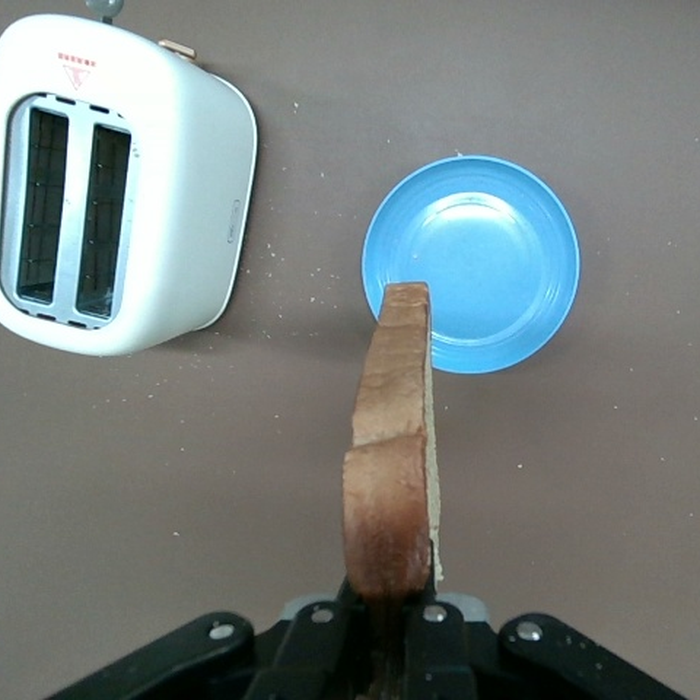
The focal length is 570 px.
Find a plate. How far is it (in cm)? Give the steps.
Pixel: (471, 226)
Edges: (392, 191), (555, 331)
Size in the image = √((555 - 392)² + (331 - 191)²) = 215 px
True size ≈ 19.6 cm
Distance from the camera = focal length × true size / size in the image = 570 × 19.6 / 215 = 52.0 cm
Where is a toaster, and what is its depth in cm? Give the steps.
Pixel: (118, 156)
Edges: (87, 352), (135, 34)
Size in the image = √((135 - 87)² + (352 - 34)²) = 322 px
True size ≈ 21.5 cm
Distance from the camera = focal length × true size / size in the image = 570 × 21.5 / 322 = 38.1 cm
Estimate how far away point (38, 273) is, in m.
0.41
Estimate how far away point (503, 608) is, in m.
0.63
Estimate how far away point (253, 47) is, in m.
0.50
